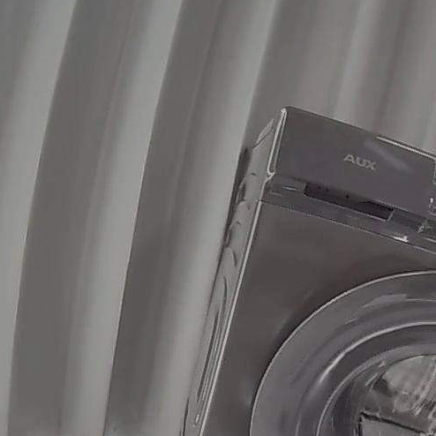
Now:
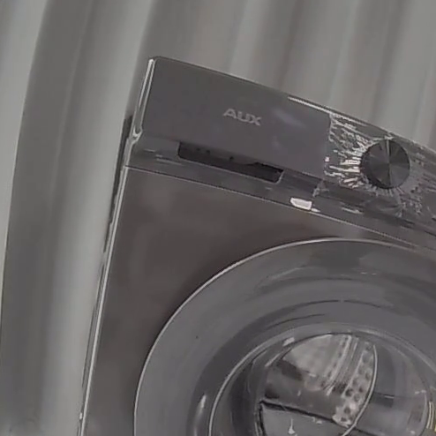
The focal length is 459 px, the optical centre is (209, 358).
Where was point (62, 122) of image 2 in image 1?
[183, 152]
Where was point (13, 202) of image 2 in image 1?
[138, 222]
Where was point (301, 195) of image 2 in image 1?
[407, 231]
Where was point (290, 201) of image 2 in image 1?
[396, 236]
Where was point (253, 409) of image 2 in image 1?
[353, 420]
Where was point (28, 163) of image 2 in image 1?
[152, 188]
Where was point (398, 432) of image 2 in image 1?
out of view
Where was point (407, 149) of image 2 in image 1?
out of view
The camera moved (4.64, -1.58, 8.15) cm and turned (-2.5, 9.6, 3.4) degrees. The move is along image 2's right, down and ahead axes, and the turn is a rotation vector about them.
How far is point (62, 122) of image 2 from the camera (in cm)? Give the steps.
Match in image 1: (183, 152)
Lens distortion: too large to triangulate
Depth ≈ 78.9 cm
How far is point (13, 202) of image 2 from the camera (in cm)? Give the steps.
Match in image 1: (138, 222)
Lens distortion: too large to triangulate
Depth ≈ 77.5 cm
